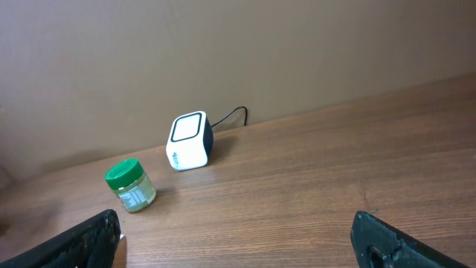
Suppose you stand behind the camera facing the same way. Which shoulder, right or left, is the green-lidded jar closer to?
left
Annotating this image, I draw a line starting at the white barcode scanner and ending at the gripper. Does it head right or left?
right
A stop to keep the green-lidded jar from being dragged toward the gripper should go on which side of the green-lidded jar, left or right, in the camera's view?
right
